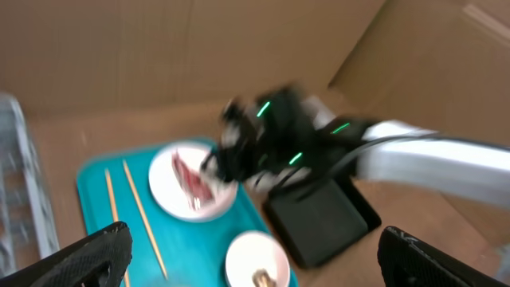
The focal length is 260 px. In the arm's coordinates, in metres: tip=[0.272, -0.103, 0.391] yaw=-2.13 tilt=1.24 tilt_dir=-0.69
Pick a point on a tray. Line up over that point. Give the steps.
Tray: at (194, 243)
Where the gripper would land: below the image
Offset right in the image ≈ 0.034 m
Offset up in the image ≈ 0.158 m
Image right, in the arm's axes = (cos(yaw), sin(yaw)) = (cos(-2.13), sin(-2.13)) = (-0.531, -0.848)
Image up, in the arm's axes = (-sin(yaw), cos(yaw)) = (0.848, -0.531)
Move = offset right × image right + offset up × image up = 0.034 × (-0.531, -0.848) + 0.158 × (0.848, -0.531) = (0.116, -0.113) m
Goal = tip + move = (0.272, -0.103) + (0.116, -0.113) = (0.388, -0.216) m
Distance to move = √(0.116² + (-0.113)²) = 0.162 m
Lined up already (within 0.02 m)? 0.162 ≥ 0.02, so no
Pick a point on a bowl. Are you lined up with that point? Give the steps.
Bowl: at (256, 253)
Where the gripper would land: below the image
Offset right in the image ≈ 0.151 m
Offset up in the image ≈ 0.147 m
Image right, in the arm's axes = (cos(yaw), sin(yaw)) = (cos(-2.13), sin(-2.13)) = (-0.531, -0.848)
Image up, in the arm's axes = (-sin(yaw), cos(yaw)) = (0.848, -0.531)
Move = offset right × image right + offset up × image up = 0.151 × (-0.531, -0.848) + 0.147 × (0.848, -0.531) = (0.044, -0.206) m
Goal = tip + move = (0.272, -0.103) + (0.044, -0.206) = (0.316, -0.309) m
Distance to move = √(0.044² + (-0.206)²) = 0.211 m
Lined up (within 0.02 m)? 0.211 ≥ 0.02, so no
